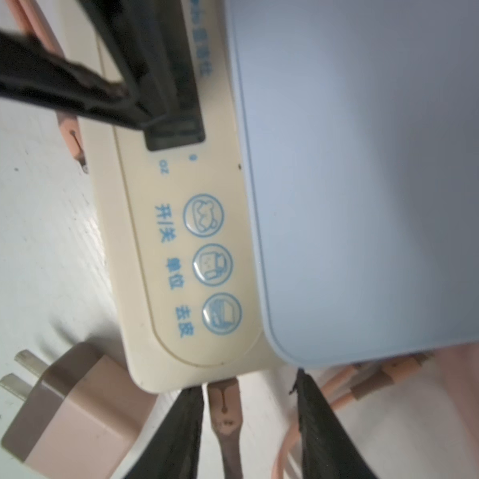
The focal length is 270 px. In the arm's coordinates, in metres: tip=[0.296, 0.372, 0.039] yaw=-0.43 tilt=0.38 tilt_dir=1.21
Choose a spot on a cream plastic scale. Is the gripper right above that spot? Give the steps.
Cream plastic scale: at (130, 257)
Where the gripper would land: (247, 391)
Gap right in the image ≈ -0.035 m
Gap up in the image ≈ 0.045 m
Image right, in the arm's axes = (cos(yaw), sin(yaw)) = (cos(-0.43), sin(-0.43)) = (0.909, -0.417)
Image up, in the arm's axes = (-sin(yaw), cos(yaw)) = (0.417, 0.909)
Move = gap right × image right + gap up × image up = -0.035 × (0.909, -0.417) + 0.045 × (0.417, 0.909) = (-0.013, 0.055) m
Goal = tip + move = (0.296, 0.372) + (-0.013, 0.055) = (0.283, 0.427) m
Distance to move = √((-0.013)² + 0.055²) = 0.057 m
Lined up (within 0.02 m)? 0.057 ≥ 0.02, so no
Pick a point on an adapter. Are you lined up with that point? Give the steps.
Adapter: at (75, 411)
Where the gripper would land: (247, 391)
Gap right in the image ≈ -0.067 m
Gap up in the image ≈ -0.013 m
Image right, in the arm's axes = (cos(yaw), sin(yaw)) = (cos(-0.43), sin(-0.43)) = (0.909, -0.417)
Image up, in the arm's axes = (-sin(yaw), cos(yaw)) = (0.417, 0.909)
Move = gap right × image right + gap up × image up = -0.067 × (0.909, -0.417) + (-0.013) × (0.417, 0.909) = (-0.066, 0.016) m
Goal = tip + move = (0.296, 0.372) + (-0.066, 0.016) = (0.230, 0.388) m
Distance to move = √((-0.066)² + 0.016²) = 0.068 m
Lined up (within 0.02 m)? 0.068 ≥ 0.02, so no
